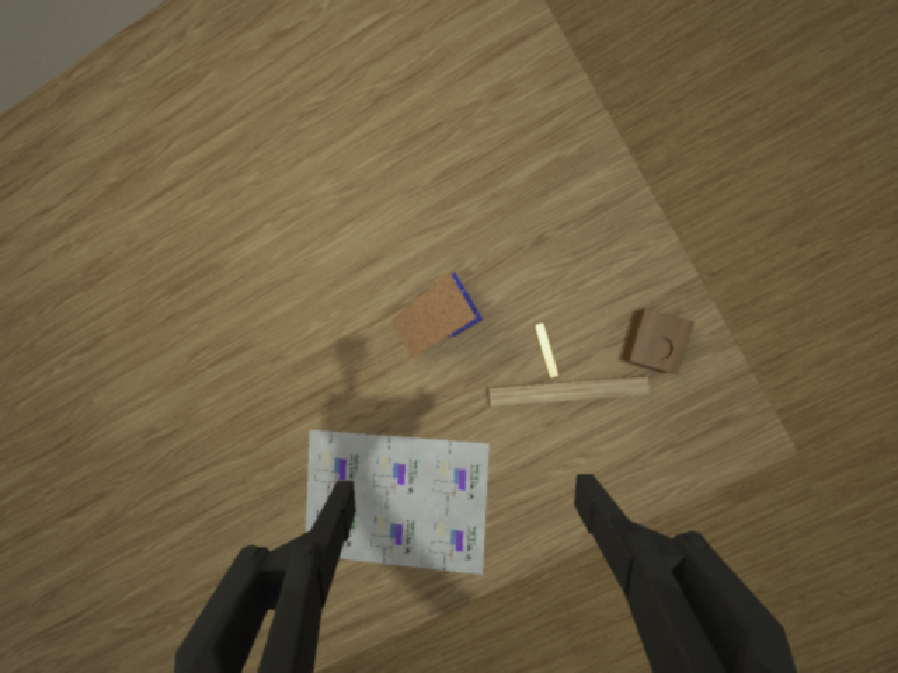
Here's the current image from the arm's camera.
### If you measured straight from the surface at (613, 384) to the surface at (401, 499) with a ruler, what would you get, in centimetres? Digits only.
37.8

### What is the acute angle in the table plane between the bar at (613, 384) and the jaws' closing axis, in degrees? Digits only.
4

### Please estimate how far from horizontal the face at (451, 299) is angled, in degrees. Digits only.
42

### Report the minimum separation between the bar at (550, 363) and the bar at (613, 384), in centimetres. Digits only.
0.8

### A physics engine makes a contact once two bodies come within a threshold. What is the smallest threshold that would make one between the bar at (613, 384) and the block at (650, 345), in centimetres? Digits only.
1.4

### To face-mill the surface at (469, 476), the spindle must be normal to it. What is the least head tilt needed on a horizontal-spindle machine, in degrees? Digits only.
90

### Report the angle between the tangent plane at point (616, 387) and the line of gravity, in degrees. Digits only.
89

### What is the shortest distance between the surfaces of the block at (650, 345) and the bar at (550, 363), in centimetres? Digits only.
9.9

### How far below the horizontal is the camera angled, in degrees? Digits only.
84

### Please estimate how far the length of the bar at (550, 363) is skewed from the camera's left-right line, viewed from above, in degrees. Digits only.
74

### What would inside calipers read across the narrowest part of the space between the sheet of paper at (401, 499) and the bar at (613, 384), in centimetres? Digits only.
6.4

